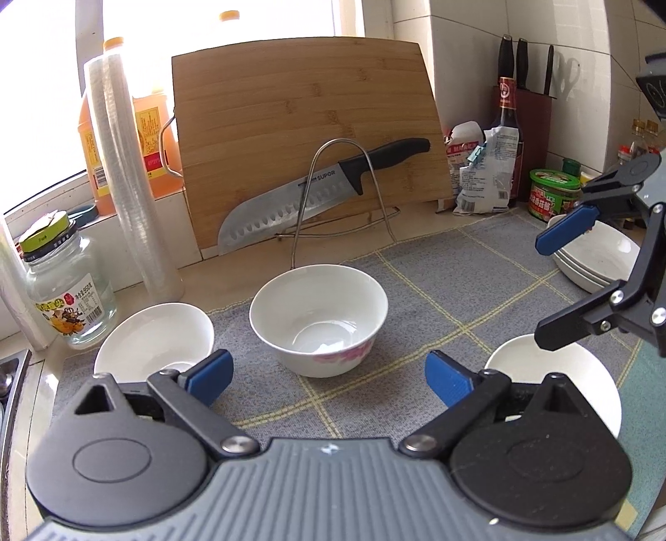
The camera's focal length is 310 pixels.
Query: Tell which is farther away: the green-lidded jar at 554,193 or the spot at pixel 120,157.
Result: green-lidded jar at 554,193
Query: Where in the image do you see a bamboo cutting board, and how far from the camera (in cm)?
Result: 300,137, 34.0 centimeters
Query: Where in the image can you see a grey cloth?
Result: 450,287
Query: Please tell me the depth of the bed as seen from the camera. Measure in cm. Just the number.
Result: bed not visible
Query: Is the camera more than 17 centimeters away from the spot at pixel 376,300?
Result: yes
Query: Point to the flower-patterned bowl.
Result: 319,322
